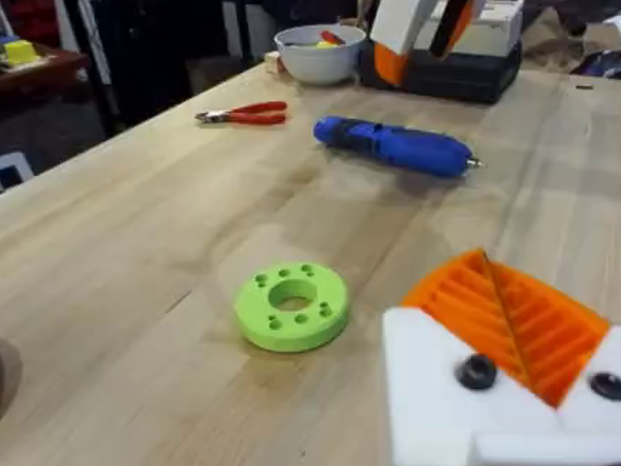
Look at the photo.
What's the depth of point (x=424, y=116) in this frame in cm?

74.5

Pick the nearer of point (x=63, y=132) and point (x=416, y=69).

point (x=416, y=69)

Find the distance between point (x=424, y=116) and point (x=548, y=276). Answer in cm.

37.8

Find the distance between point (x=416, y=69) and point (x=523, y=169). Answer in cm.

28.5

